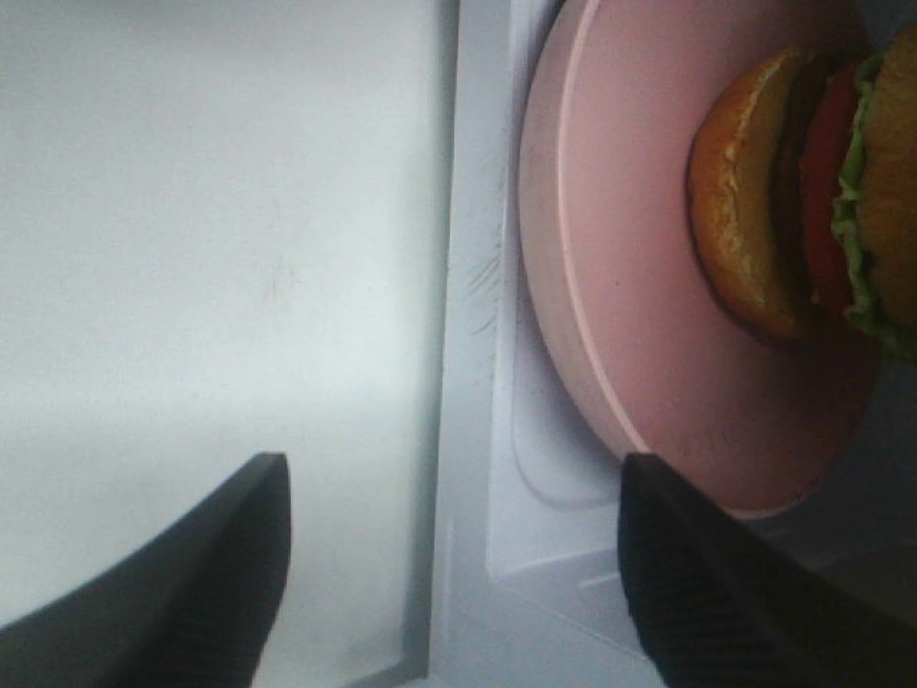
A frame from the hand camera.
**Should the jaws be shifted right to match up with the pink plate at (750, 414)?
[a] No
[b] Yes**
b

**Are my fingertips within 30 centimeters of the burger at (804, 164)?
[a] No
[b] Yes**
b

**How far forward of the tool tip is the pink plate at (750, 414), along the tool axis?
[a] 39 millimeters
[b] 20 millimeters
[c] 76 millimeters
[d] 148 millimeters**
d

